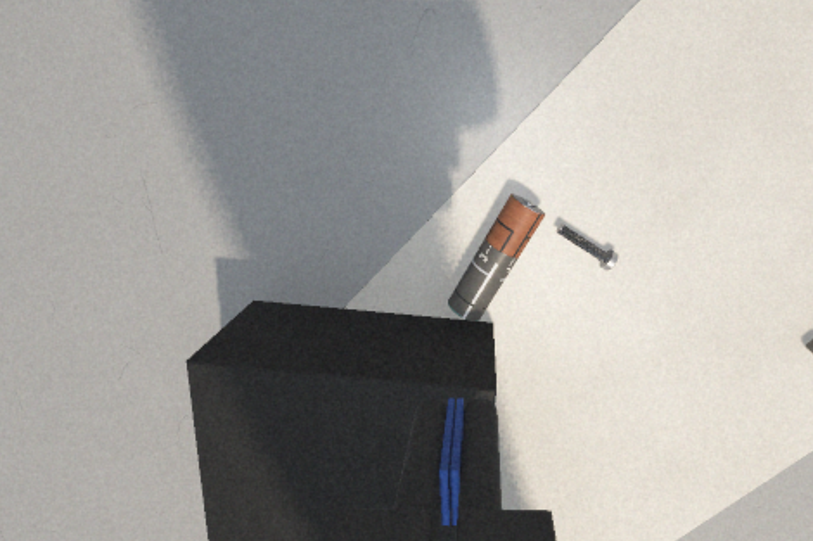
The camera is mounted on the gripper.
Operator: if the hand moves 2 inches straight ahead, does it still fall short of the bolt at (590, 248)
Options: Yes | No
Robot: Yes
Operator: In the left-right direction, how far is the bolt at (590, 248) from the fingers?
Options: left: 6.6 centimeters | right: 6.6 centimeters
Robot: right: 6.6 centimeters
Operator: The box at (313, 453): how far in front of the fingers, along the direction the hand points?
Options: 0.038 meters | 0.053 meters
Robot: 0.053 meters
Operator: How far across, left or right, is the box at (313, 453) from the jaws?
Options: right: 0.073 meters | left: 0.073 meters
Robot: left: 0.073 meters
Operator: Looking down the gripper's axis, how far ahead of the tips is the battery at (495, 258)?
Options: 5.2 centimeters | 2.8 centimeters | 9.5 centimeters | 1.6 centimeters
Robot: 9.5 centimeters
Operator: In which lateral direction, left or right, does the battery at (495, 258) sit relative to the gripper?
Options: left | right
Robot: right
